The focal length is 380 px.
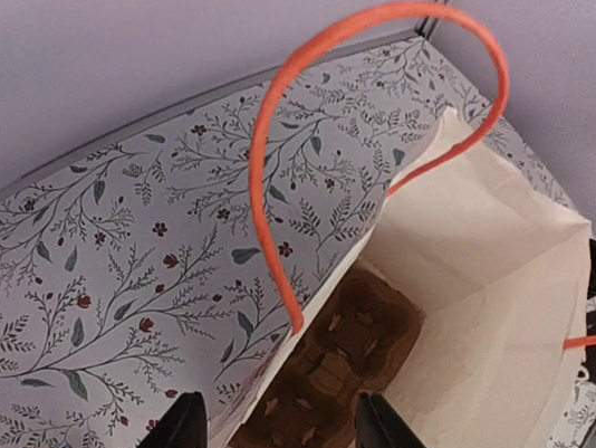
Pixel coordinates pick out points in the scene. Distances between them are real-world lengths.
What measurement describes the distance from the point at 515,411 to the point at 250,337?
272mm

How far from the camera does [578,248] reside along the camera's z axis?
17.3 cm

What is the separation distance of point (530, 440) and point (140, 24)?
18.61 inches

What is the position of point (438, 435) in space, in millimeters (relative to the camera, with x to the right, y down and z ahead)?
(86, 127, 196)

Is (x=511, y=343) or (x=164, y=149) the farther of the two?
(x=164, y=149)

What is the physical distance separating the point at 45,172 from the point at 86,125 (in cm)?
8.1

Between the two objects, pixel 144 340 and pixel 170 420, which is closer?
pixel 170 420

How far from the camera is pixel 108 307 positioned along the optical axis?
0.356 metres

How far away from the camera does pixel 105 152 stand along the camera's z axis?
0.431 metres

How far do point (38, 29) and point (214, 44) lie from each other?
226mm

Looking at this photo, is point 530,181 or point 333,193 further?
point 530,181

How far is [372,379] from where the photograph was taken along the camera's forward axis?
34.5 centimetres

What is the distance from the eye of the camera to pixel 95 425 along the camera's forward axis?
303mm

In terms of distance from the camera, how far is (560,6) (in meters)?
0.456

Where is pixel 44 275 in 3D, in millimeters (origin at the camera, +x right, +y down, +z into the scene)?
(-279, 58, 353)

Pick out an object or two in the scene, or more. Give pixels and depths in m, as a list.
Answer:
- paper bag (484,235): 0.234 m

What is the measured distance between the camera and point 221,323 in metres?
0.375

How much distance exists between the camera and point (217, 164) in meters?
0.454
